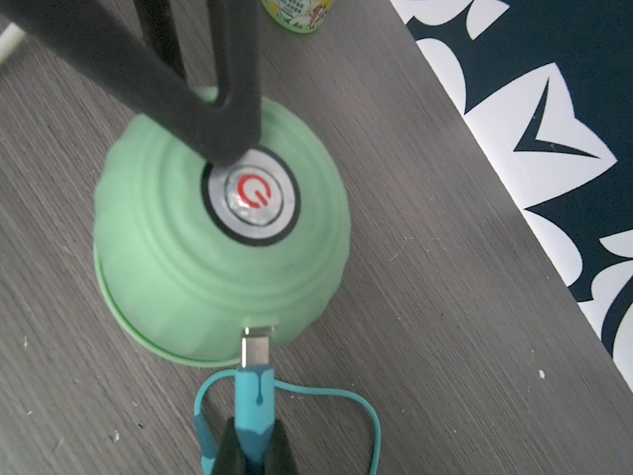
**what is distance of pixel (227, 430) to the camera
Options: 3.2 in | 1.7 in**
3.2 in

**At what distance from the camera does pixel (351, 468) appear?
Options: 3.7 in | 7.5 in | 5.3 in | 2.6 in**
7.5 in

**By what amount is pixel (101, 384) deeper than pixel (126, 180)?
Options: 5.1 in | 1.5 in | 2.8 in | 0.8 in**
2.8 in

**More than 3.5 in between the camera and pixel (215, 229)?
Options: No | Yes**
No

**distance camera pixel (98, 430)
Options: 2.8 in | 5.3 in | 1.5 in | 9.8 in**
5.3 in

**Pixel (351, 468) to pixel (227, 430), how far?
Options: 5.7 in | 3.2 in**
5.7 in

**How distant is pixel (101, 384) from pixel (98, 430)?**
0.8 in

